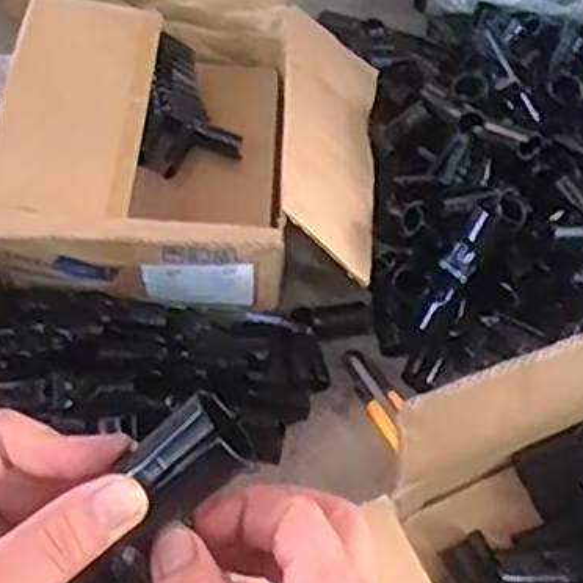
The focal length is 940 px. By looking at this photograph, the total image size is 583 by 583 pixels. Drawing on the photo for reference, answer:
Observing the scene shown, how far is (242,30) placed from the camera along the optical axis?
1048 millimetres

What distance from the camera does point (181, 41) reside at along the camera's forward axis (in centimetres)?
106.2

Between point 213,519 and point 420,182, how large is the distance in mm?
648

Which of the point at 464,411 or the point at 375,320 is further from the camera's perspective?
the point at 375,320

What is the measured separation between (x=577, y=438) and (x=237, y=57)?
22.13 inches

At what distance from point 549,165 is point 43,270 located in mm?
497

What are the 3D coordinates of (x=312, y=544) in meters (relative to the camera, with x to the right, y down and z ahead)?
(0.007, 0.088, 0.341)

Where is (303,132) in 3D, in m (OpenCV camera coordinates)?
(0.011, -0.149, 0.876)

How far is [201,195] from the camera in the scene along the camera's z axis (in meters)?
0.950

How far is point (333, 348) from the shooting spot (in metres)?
0.906

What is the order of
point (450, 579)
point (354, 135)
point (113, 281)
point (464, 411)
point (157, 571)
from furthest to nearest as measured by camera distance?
point (354, 135), point (113, 281), point (450, 579), point (464, 411), point (157, 571)

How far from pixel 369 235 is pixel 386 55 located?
0.923ft

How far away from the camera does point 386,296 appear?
934mm

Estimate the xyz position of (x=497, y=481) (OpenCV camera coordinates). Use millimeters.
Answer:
(170, 156, 810)

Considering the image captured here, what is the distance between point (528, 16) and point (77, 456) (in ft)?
2.912

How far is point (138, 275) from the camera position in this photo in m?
0.855

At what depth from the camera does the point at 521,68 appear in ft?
3.243

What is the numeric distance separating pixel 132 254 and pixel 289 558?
52.1 cm

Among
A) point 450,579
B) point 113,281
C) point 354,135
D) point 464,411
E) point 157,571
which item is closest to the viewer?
point 157,571

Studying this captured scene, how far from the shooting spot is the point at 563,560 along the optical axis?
0.765m

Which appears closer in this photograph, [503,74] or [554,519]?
[554,519]

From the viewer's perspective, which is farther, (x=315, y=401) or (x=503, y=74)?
(x=503, y=74)

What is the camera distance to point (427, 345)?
0.905 metres
